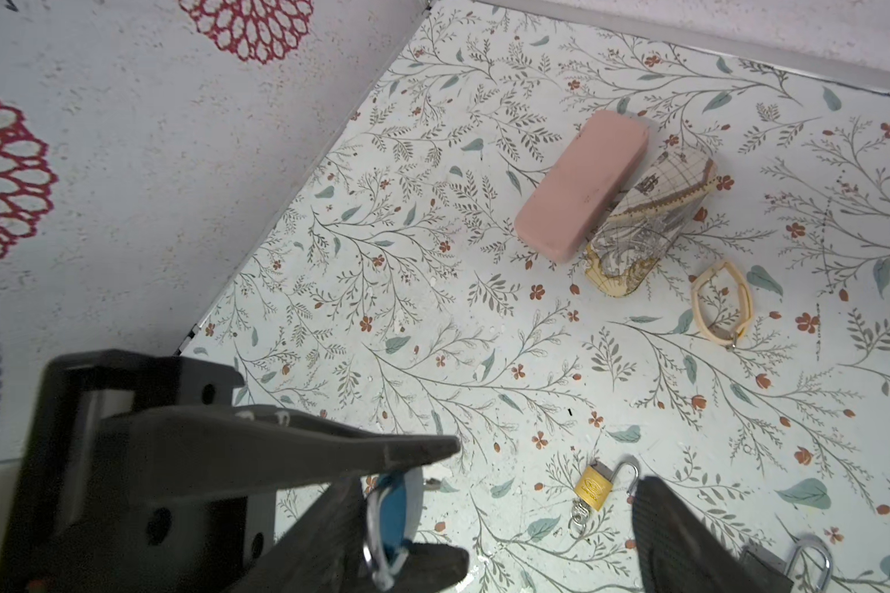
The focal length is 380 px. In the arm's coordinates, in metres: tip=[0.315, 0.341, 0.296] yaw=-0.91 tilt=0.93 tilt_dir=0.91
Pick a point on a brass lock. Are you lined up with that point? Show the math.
Brass lock: at (594, 485)
Where the gripper would land, going straight down: (596, 472)
Offset right in the image ≈ -0.002 m
Offset up in the image ≈ -0.010 m
Image right, in the arm's axes = (cos(yaw), sin(yaw)) = (cos(-0.91), sin(-0.91)) = (0.614, -0.790)
Image up, in the arm's axes = (-sin(yaw), cos(yaw)) = (0.790, 0.614)
Move = offset right · image right + offset up · image up = -0.002 · (0.614, -0.790) + (-0.010) · (0.790, 0.614) = (-0.009, -0.005) m
Goal = tip + move = (0.315, 0.341) + (-0.009, -0.005) = (0.306, 0.336) m
Distance to move = √((-0.009)² + (-0.005)²) = 0.010 m
Lined up (within 0.02 m)? 0.010 < 0.02, so yes
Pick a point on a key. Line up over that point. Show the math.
Key: at (398, 509)
Where the gripper would land, going straight down: (596, 472)
Offset right in the image ≈ -0.032 m
Offset up in the image ≈ -0.004 m
Image right, in the arm's axes = (cos(yaw), sin(yaw)) = (cos(-0.91), sin(-0.91)) = (0.614, -0.790)
Image up, in the arm's axes = (-sin(yaw), cos(yaw)) = (0.790, 0.614)
Move = offset right · image right + offset up · image up = -0.032 · (0.614, -0.790) + (-0.004) · (0.790, 0.614) = (-0.023, 0.023) m
Goal = tip + move = (0.315, 0.341) + (-0.023, 0.023) = (0.292, 0.364) m
Distance to move = √((-0.023)² + 0.023²) = 0.033 m
Lined up before moving (within 0.02 m)? 0.033 ≥ 0.02, so no
